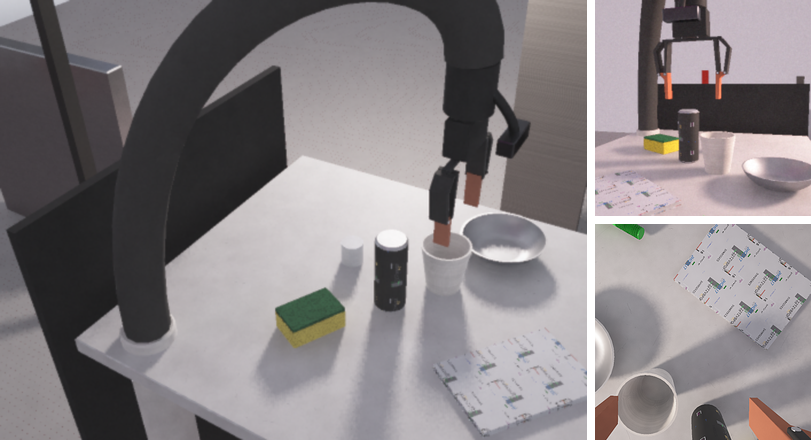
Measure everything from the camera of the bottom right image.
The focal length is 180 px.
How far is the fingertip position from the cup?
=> 17.3 cm
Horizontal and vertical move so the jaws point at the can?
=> 3.3 cm to the right, 6.2 cm down
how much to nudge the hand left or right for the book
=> 10.1 cm to the right
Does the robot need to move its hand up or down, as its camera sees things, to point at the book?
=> Up
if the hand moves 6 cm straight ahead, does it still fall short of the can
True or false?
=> True
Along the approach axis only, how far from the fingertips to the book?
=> 15.7 cm
